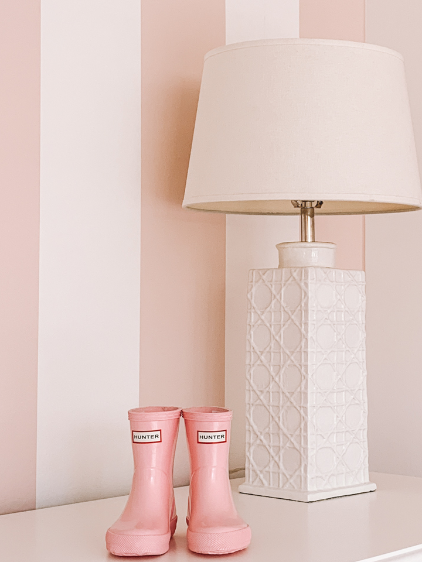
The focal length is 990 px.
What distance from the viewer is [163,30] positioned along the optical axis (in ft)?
5.13

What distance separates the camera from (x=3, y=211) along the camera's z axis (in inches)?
53.9

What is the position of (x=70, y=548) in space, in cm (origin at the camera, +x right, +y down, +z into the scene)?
(-15, 29, 108)

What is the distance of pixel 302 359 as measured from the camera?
133cm

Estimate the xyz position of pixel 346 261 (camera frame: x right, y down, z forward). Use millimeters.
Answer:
(256, -36, 1859)

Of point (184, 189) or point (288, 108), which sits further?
point (184, 189)

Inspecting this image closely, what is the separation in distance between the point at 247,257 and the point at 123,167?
0.29 meters

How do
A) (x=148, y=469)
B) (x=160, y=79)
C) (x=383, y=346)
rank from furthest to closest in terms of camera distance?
(x=383, y=346)
(x=160, y=79)
(x=148, y=469)

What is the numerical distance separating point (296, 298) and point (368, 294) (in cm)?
58

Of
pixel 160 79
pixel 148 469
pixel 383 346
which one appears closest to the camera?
pixel 148 469

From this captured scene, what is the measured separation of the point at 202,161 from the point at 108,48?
265 millimetres

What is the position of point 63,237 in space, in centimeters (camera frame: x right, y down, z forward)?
(-21, -6, 143)

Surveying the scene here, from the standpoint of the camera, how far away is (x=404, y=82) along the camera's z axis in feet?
4.52

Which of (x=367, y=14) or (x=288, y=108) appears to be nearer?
(x=288, y=108)

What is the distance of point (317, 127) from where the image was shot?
127cm

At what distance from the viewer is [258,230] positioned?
67.2 inches

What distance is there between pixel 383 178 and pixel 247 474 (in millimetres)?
454

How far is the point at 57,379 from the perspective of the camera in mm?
1423

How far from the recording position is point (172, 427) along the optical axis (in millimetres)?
1075

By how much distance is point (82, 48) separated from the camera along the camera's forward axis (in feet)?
4.78

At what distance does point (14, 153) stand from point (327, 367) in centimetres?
52

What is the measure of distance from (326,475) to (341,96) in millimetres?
507

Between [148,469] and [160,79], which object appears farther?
[160,79]
